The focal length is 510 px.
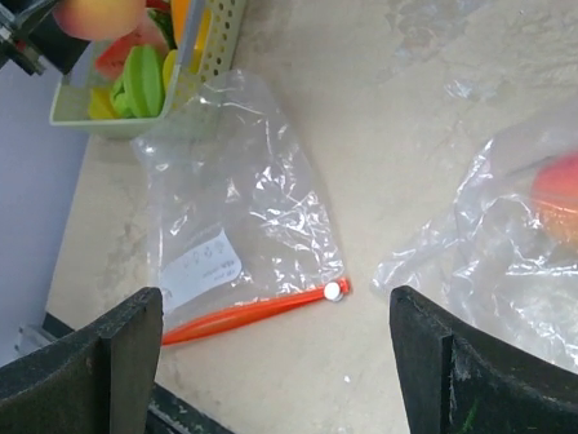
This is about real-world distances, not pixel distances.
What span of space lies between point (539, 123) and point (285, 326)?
0.28 m

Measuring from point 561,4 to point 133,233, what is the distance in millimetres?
544

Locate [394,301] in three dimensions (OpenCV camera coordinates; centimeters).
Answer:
(3.0, 2.4, 14.2)

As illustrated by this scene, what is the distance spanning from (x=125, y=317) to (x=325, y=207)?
1.244 feet

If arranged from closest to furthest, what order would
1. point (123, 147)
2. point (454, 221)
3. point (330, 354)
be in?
1. point (454, 221)
2. point (330, 354)
3. point (123, 147)

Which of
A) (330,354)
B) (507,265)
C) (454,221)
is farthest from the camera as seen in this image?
(330,354)

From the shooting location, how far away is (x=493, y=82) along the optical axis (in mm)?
407

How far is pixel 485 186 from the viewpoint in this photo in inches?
15.40

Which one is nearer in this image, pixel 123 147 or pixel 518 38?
pixel 518 38

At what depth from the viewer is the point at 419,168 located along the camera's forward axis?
43.2 cm

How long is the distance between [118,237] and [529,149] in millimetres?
542

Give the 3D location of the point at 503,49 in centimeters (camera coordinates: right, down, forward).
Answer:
(17.0, -13.2, 40.7)

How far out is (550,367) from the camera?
0.09 meters

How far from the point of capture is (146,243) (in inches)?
26.12

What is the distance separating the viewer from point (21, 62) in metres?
0.43

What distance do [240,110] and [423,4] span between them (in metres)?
0.22

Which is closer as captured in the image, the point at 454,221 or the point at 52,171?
the point at 454,221

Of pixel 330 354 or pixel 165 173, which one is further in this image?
pixel 165 173

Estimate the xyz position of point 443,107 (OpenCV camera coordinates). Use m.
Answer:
(0.129, -0.091, 0.431)

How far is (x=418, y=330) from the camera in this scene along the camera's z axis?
0.12 metres

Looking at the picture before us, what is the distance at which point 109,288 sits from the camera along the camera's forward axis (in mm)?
700

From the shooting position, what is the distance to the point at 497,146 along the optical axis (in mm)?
393

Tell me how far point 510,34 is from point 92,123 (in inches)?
19.49
